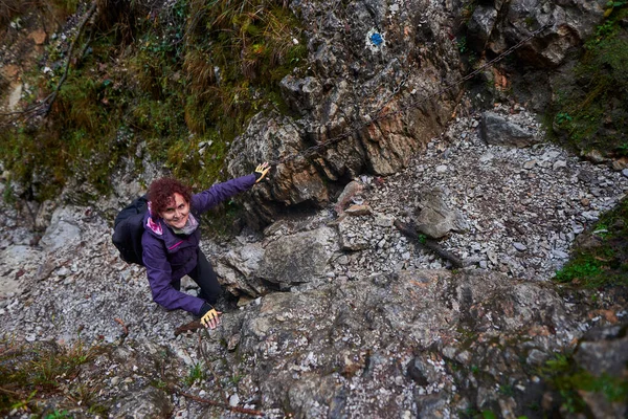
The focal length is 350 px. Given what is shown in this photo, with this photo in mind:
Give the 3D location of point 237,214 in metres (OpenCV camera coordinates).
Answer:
(-1.39, 0.08, 6.29)

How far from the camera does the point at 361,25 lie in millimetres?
5223

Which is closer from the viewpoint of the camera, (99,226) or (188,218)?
(188,218)

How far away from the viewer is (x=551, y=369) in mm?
2625

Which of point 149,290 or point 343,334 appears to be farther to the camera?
point 149,290

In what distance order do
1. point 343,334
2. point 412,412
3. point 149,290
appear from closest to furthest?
point 412,412 → point 343,334 → point 149,290

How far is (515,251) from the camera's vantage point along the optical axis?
4008mm

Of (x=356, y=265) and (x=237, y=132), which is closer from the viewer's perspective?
(x=356, y=265)

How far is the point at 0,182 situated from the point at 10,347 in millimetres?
6245

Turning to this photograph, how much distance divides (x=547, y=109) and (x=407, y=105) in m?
1.93

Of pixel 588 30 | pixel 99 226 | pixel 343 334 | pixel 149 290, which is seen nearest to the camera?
pixel 343 334

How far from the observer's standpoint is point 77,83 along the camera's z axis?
25.3 ft

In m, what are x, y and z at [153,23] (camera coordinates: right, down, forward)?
(-3.36, -3.89, 7.32)

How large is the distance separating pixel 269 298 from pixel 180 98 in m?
4.61

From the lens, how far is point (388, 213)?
501 cm

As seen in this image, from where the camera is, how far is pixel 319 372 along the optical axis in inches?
134

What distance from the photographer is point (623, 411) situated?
6.51 feet

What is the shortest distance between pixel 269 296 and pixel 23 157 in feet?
24.8

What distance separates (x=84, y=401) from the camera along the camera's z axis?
3457 mm

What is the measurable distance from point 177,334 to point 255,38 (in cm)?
477

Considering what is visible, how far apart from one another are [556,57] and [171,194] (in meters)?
5.41

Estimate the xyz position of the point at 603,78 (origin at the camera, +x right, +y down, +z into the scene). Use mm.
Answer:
(3763, -1708, 4543)

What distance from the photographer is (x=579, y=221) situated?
4.02 meters
